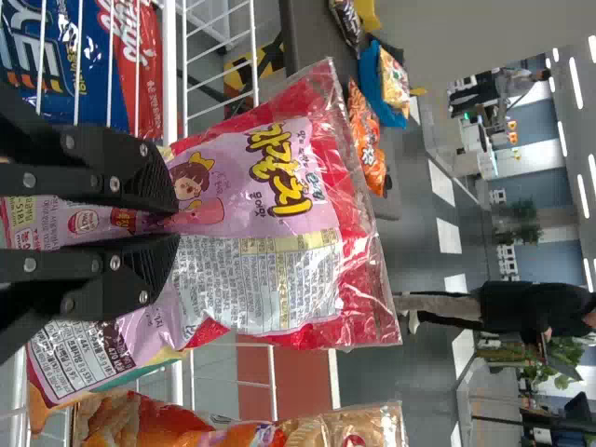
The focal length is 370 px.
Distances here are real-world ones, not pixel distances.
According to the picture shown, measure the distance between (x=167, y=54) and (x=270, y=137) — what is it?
19.3 cm

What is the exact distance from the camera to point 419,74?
1761mm

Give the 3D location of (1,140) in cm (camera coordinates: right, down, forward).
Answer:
(-8.5, -2.3, 10.2)

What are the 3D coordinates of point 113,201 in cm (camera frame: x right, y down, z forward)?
(-6.9, -0.7, 13.3)

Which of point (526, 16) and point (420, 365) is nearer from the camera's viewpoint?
point (526, 16)

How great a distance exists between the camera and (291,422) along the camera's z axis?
19.0 cm

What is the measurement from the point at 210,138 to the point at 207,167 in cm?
3.2

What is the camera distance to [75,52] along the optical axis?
30.1 cm

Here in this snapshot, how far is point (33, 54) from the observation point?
0.29 m

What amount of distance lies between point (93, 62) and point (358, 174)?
24.8 cm

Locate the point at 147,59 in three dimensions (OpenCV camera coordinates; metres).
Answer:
(-0.140, -0.147, 0.330)

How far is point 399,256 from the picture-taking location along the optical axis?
148.55 inches

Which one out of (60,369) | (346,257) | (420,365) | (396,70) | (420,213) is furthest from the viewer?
(420,213)

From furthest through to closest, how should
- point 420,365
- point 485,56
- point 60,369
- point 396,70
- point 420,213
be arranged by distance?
point 420,213, point 420,365, point 485,56, point 396,70, point 60,369

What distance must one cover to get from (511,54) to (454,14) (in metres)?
0.39

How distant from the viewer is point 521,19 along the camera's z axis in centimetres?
143.2

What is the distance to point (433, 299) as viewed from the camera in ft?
9.88

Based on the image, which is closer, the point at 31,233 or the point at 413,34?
the point at 31,233

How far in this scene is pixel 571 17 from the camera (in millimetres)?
1419

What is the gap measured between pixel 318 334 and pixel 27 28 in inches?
12.64

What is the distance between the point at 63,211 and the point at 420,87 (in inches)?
78.29

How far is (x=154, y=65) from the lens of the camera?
1.091 ft
